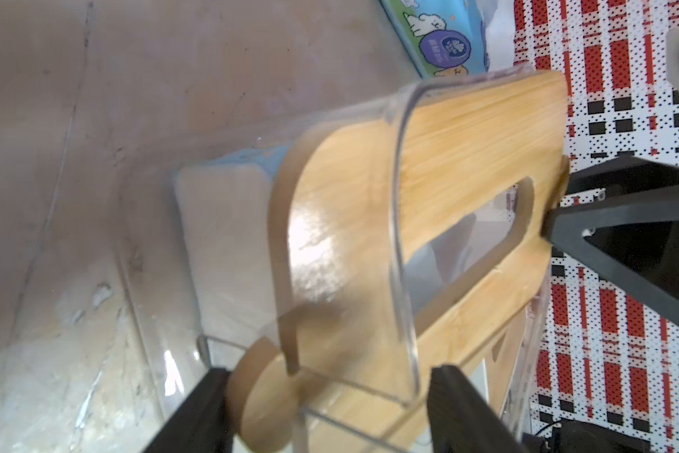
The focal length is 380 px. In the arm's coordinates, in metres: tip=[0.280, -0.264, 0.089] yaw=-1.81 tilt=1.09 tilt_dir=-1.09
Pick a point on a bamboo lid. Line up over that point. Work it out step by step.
Bamboo lid: at (458, 155)
Where the gripper would land: (157, 343)
Gap right in the image ~ 0.032 m
Gap up in the image ~ 0.058 m
Image right, in the arm's axes = (cos(yaw), sin(yaw)) = (cos(-1.81), sin(-1.81)) = (-0.237, -0.972)
Image up, in the arm's axes = (-sin(yaw), cos(yaw)) = (0.972, -0.237)
Move = gap right * image right + gap up * image up = 0.032 * (-0.237, -0.972) + 0.058 * (0.972, -0.237) = (0.049, -0.045) m
Goal = tip + move = (0.280, -0.264) + (0.049, -0.045) = (0.329, -0.309) m
Distance to move = sqrt(0.049**2 + (-0.045)**2) = 0.067 m
Lined up to begin with (within 0.02 m)? 0.067 >= 0.02, so no
